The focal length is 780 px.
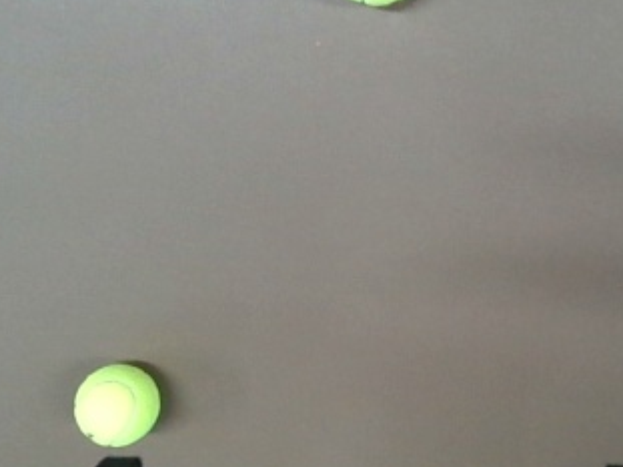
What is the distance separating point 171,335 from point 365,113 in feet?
0.841

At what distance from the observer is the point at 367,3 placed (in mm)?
551

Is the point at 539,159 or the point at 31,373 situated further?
the point at 31,373

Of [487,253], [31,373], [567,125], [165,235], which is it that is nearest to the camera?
[567,125]

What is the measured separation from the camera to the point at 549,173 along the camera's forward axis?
60.2 cm

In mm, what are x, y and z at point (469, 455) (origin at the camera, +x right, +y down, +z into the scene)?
(141, 197, 679)

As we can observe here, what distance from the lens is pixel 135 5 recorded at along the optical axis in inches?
24.43

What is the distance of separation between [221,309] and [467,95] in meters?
0.274

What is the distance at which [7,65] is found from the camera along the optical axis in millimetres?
651

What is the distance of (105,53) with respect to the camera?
0.635m

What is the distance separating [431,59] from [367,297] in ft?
0.668

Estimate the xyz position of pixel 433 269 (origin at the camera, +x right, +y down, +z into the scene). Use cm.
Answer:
(10.2, 3.0, 63.9)

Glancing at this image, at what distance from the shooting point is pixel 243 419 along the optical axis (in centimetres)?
70.5

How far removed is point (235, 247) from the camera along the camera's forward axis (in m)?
0.661

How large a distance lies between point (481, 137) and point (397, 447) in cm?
28.5

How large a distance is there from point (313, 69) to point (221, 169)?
111 millimetres

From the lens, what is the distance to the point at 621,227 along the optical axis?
0.604 metres

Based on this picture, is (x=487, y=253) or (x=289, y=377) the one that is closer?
(x=487, y=253)

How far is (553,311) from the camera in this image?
63.2 centimetres

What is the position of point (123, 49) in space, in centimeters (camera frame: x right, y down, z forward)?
(-14.5, -14.5, 63.1)

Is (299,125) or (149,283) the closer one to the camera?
(299,125)

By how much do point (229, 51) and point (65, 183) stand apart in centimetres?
17.8

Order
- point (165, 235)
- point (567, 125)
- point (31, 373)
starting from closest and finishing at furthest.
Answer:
1. point (567, 125)
2. point (165, 235)
3. point (31, 373)
